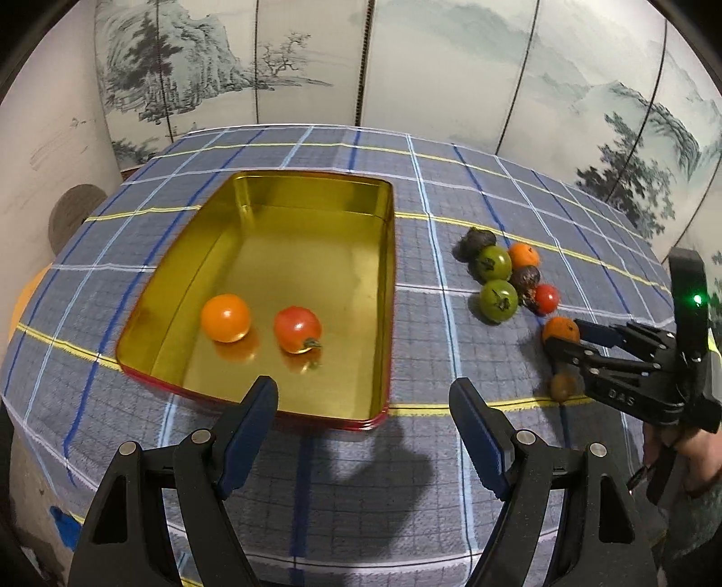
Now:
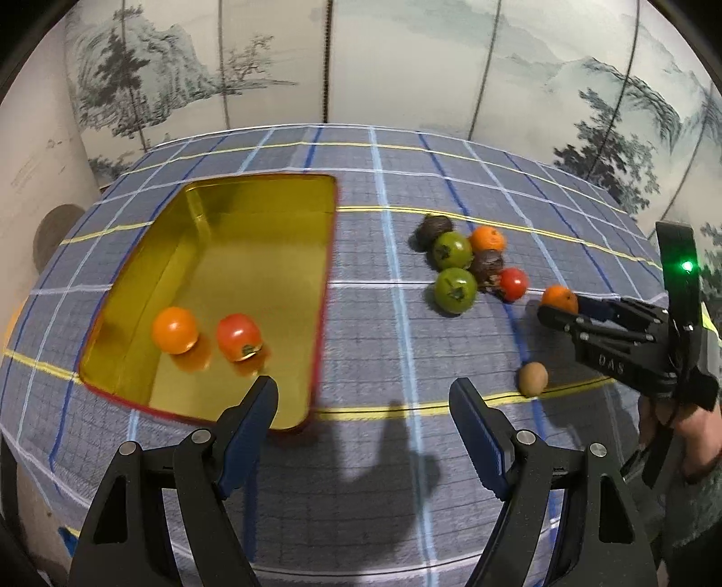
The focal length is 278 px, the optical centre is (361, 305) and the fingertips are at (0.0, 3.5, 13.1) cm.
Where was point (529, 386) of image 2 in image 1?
[559, 392]
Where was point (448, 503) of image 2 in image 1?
[488, 495]
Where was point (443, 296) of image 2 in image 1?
[489, 305]
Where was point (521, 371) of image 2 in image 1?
[552, 379]
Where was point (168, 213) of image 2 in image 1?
[215, 199]
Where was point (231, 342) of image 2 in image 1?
[292, 334]
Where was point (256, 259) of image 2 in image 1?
[304, 255]
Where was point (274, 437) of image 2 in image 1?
[329, 432]
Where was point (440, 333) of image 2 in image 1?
[483, 340]
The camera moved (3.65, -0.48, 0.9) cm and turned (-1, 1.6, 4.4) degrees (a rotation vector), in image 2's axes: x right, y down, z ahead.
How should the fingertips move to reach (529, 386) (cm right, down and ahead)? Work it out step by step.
Match in image 1: (559, 392)
Lens distortion: too large to triangulate
Depth by eye ≈ 17.1 cm
Right of the camera ≈ 12.3 cm
Down from the camera ≈ 6.0 cm
Offset = (right, down, depth) - fingertips = (12.3, 6.0, 17.1) - (0.0, 3.5, 13.1) = (12.3, 2.5, 4.0) cm
Between the fingers? no
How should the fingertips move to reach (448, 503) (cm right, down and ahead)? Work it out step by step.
Match in image 1: (488, 495)
Lens distortion: too large to triangulate
Depth by eye ≈ 13.5 cm
Right of the camera ≈ 5.4 cm
Down from the camera ≈ 12.3 cm
Offset = (right, down, depth) - fingertips = (5.4, 12.3, 13.5) - (0.0, 3.5, 13.1) = (5.4, 8.8, 0.4) cm
Between the fingers? no
